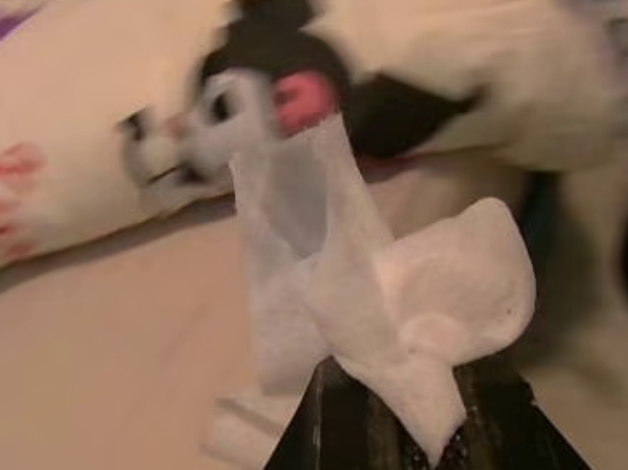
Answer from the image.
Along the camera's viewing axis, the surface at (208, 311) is 43.9 cm out.
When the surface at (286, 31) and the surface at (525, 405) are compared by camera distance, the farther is the surface at (286, 31).
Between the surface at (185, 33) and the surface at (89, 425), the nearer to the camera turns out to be the surface at (89, 425).
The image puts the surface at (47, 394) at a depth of 42.4 cm.
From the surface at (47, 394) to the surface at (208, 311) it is 11.1 cm.
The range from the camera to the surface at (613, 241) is 93.3 cm.
